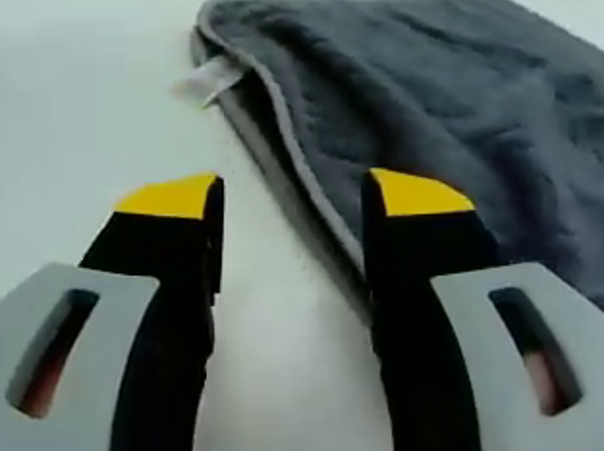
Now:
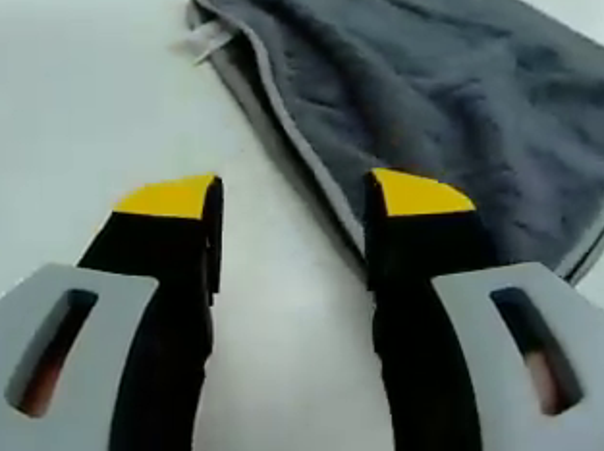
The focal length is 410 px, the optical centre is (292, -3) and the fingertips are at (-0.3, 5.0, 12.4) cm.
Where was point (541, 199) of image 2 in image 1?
[593, 255]
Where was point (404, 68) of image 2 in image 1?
[435, 107]
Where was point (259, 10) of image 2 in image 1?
[271, 41]
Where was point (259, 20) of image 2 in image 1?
[272, 54]
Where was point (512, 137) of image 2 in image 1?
[563, 189]
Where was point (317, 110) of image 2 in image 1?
[343, 167]
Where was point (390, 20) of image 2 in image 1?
[414, 49]
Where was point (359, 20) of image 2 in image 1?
[381, 50]
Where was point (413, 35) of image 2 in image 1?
[440, 66]
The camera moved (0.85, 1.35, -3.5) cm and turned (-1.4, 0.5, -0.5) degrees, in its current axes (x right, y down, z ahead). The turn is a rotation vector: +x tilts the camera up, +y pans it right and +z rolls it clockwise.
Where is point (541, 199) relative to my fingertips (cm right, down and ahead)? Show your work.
Match in image 1: (593, 255)
Lens distortion: too large to triangulate
Depth ≈ 14.7 cm
Right of the camera ≈ 11.6 cm
Down from the camera ≈ 9.4 cm
Offset = (right, down, depth) − fingertips = (11.6, 9.4, 14.7) − (-0.3, 5.0, 12.4) = (11.9, 4.4, 2.3) cm
Would closing now pinch that exact spot? no
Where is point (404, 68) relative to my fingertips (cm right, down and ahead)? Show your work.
Match in image 1: (435, 107)
Lens distortion: too large to triangulate
Depth ≈ 25.4 cm
Right of the camera ≈ 7.2 cm
Down from the camera ≈ 4.6 cm
Offset = (right, down, depth) − fingertips = (7.2, 4.6, 25.4) − (-0.3, 5.0, 12.4) = (7.5, -0.4, 13.0) cm
Would closing now pinch that exact spot? no
